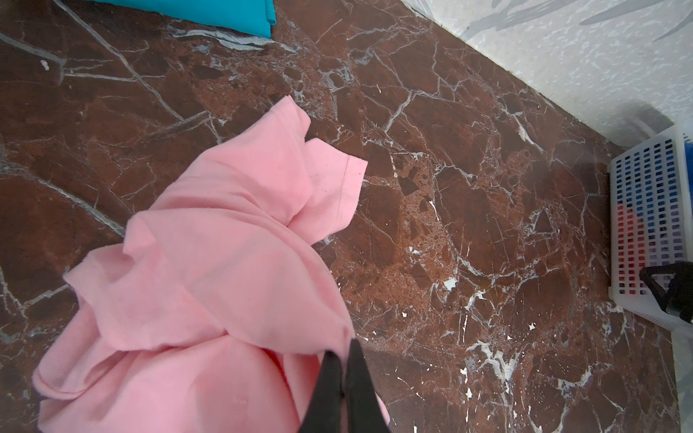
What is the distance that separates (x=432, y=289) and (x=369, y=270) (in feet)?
0.296

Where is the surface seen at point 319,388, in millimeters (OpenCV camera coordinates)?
(-7, 46, 70)

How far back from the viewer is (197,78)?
24.6 cm

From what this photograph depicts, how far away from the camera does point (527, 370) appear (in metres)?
0.337

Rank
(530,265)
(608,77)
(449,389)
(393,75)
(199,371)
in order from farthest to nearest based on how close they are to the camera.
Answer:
1. (608,77)
2. (530,265)
3. (393,75)
4. (449,389)
5. (199,371)

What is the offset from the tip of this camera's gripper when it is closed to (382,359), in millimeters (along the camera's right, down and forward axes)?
(42, 97, 172)

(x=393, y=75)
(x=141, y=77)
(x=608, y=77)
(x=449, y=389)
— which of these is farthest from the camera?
(x=608, y=77)

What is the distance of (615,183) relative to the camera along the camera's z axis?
469 mm

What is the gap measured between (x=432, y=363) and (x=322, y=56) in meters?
0.373

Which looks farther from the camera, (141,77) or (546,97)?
(546,97)

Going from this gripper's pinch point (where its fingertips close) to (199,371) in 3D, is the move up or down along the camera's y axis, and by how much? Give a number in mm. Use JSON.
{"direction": "down", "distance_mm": 29}

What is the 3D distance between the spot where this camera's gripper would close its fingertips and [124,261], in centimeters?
15.8

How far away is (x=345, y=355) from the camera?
0.083m

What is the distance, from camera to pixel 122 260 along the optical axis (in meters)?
0.158

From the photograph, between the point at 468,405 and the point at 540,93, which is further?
the point at 540,93

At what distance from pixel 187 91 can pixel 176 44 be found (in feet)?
0.157

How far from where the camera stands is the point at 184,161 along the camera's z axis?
229 millimetres

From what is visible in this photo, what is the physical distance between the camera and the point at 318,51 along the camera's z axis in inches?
11.86

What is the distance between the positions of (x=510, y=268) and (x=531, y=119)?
26.1cm

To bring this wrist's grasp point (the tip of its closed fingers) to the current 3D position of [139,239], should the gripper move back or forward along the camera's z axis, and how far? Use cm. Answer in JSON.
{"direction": "forward", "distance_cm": 6.1}

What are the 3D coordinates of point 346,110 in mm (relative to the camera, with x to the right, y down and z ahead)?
(1, -122, 301)

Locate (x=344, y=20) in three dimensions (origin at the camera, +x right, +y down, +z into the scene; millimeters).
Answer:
(-1, -242, 323)

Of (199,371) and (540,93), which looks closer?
(199,371)

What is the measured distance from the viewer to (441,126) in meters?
0.354

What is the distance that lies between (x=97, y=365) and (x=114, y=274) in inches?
1.98

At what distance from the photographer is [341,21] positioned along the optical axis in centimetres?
32.1

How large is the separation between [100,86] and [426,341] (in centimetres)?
40.7
